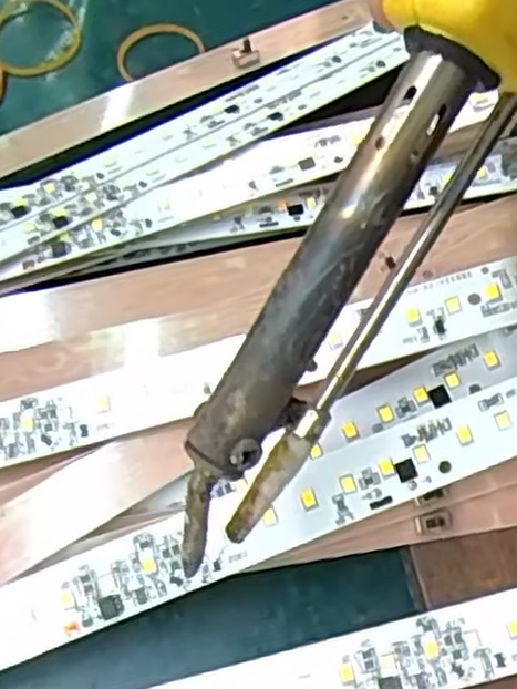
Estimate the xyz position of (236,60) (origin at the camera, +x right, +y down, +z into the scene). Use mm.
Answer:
(-8, -98, 286)

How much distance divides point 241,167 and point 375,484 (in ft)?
0.345

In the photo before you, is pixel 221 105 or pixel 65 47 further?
pixel 65 47

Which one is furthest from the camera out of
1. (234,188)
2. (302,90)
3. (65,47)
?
(65,47)

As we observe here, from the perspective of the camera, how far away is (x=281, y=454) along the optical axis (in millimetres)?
168

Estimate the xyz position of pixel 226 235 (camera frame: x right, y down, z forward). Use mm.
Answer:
(-9, -32, 246)

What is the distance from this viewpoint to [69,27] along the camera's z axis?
31.4 cm

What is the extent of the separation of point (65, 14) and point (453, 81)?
0.217 m

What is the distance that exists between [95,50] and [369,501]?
0.656ft

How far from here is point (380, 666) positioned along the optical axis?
199 mm

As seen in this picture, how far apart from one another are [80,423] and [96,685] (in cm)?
6.4

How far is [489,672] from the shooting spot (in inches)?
7.64

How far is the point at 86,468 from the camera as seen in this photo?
0.688 ft

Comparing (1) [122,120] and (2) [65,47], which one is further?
(2) [65,47]

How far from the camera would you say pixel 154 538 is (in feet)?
0.663

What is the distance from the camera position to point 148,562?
0.202 m

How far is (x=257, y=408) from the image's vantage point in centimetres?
15.2

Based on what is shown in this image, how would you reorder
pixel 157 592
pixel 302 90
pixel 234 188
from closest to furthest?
pixel 157 592
pixel 234 188
pixel 302 90

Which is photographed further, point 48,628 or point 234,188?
point 234,188

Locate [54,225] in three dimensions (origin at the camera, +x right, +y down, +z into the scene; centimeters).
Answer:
(-5.9, -3.5, 24.9)

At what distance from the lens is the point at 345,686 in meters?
0.198

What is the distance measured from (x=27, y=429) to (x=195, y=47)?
164 mm

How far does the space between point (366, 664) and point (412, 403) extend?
2.42 inches
